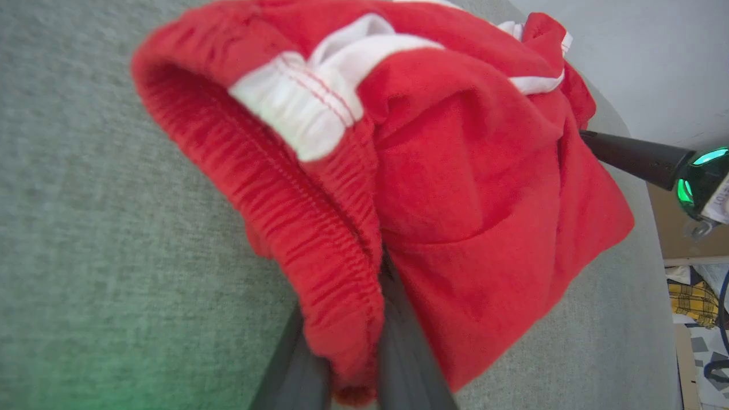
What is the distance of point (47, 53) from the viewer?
0.061 m

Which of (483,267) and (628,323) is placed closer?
(483,267)

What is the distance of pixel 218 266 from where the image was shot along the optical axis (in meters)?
0.075

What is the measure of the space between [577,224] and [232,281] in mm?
160

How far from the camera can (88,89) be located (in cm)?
6.5

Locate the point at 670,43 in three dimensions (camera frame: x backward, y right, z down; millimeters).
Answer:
(-414, 484, -255)

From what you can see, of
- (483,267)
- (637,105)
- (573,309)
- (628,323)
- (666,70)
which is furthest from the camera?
(637,105)

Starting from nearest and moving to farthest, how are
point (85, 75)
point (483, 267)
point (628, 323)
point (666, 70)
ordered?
point (85, 75) < point (483, 267) < point (628, 323) < point (666, 70)

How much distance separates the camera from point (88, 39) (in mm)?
66

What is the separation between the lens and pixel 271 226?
0.063 metres

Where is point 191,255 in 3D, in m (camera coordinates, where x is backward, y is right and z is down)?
(-0.072, -0.044, 0.013)

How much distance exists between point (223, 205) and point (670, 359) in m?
0.502

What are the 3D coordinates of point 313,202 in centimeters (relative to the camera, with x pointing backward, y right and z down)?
(-6.6, -1.2, 0.0)

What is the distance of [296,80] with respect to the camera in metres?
0.061

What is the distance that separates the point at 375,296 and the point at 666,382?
17.72 inches

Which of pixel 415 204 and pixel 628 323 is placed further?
pixel 628 323

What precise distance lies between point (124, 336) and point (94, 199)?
0.032 metres

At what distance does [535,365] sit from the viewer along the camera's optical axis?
147mm

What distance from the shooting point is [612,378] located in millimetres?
207

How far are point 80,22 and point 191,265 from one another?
6.8cm

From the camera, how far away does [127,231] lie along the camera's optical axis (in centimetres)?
6.5

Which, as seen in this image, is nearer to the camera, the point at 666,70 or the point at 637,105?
the point at 666,70

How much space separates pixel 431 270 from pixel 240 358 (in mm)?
59
